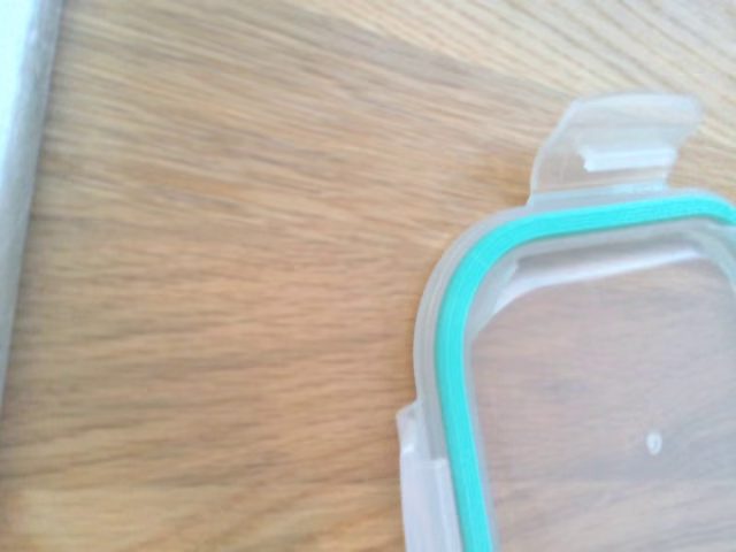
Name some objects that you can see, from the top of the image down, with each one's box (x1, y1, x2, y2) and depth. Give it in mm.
1. silver metallic object: [0, 0, 62, 400]; 124 mm
2. clear plastic container lid: [399, 94, 736, 552]; 183 mm

